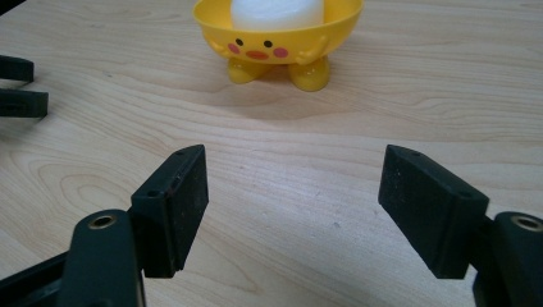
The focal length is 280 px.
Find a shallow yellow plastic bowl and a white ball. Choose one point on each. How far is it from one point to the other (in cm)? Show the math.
Shallow yellow plastic bowl: at (296, 46), depth ≈ 18.0 cm
White ball: at (259, 15), depth ≈ 18.0 cm
Difference in the image plane ≈ 3.1 cm
Depth difference = 18.0 − 18.0 = 0.0 cm
Total distance = √(difference in the image plane² + depth difference²) = √(3.1² + 0.0²) = 3.1 cm
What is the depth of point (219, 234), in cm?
16.2
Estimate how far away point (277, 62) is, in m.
0.198
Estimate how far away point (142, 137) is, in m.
0.220
